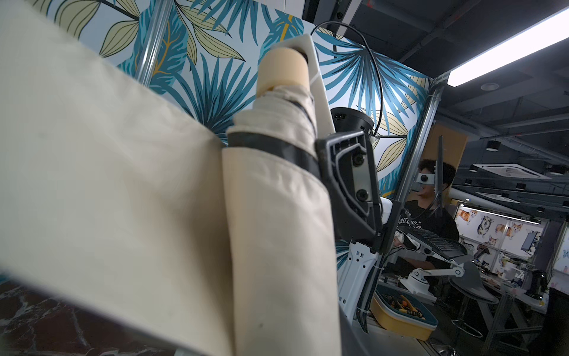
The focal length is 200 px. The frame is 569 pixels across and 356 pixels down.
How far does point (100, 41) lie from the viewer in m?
0.543

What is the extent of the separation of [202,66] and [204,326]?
817 mm

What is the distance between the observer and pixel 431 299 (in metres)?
1.152

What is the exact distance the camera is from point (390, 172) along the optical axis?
2.538ft

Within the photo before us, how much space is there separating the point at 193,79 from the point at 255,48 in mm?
244

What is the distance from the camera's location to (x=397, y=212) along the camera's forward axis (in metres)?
0.448

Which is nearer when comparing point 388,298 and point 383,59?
point 383,59

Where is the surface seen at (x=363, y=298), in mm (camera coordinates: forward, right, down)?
(767, 307, 437)

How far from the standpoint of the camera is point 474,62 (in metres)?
0.564

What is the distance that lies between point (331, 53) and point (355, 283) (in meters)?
0.697

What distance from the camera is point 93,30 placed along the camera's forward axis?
1.694 ft

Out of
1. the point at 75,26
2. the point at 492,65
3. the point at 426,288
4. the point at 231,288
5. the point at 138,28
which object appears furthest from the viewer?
the point at 426,288

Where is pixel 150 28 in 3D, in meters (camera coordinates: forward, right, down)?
(0.671, -0.450, -0.470)

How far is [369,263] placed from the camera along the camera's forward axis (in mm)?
463

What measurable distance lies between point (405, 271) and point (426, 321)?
21.20 inches

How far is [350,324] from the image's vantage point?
0.075m

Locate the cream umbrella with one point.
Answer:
(277, 216)
